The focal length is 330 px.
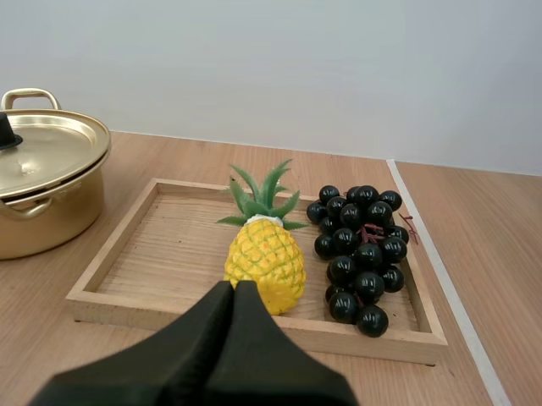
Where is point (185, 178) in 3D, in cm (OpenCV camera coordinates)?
(-10.6, -3.3, 39.8)

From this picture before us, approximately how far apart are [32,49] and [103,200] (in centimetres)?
25.5

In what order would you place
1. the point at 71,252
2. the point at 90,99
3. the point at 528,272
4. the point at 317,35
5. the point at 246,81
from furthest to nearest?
the point at 90,99
the point at 246,81
the point at 317,35
the point at 528,272
the point at 71,252

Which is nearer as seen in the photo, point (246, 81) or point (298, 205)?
point (298, 205)

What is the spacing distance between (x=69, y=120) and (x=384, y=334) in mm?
353

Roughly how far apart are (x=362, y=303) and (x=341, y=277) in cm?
2.4

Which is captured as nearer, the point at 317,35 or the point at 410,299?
the point at 410,299

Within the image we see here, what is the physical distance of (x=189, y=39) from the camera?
0.403 meters

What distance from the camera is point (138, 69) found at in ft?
1.409

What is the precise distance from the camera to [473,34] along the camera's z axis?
378mm

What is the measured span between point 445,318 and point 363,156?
0.885 feet

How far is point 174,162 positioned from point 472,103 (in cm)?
39.3

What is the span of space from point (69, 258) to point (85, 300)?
3.07 inches

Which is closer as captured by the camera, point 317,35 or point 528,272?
point 528,272

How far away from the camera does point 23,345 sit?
219 mm

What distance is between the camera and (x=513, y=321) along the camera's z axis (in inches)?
10.47

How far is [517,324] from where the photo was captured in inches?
10.39

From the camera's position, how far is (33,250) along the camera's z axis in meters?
0.274

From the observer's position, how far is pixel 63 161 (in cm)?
27.5

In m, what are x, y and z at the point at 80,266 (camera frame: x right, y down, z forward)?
(-0.163, 0.051, 0.276)

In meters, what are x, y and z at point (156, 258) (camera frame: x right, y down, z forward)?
(-0.099, 0.045, 0.279)

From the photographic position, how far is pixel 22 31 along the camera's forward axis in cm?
41.1

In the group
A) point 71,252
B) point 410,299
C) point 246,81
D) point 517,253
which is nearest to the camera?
point 410,299
